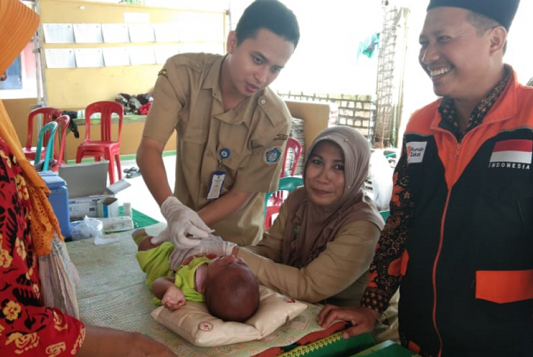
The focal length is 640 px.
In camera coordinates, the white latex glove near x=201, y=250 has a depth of 192 cm.
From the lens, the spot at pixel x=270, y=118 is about 219 cm away.
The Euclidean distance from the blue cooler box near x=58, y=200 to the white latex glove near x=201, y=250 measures 62 cm.
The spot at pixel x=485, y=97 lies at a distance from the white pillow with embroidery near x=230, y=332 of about 86 cm.
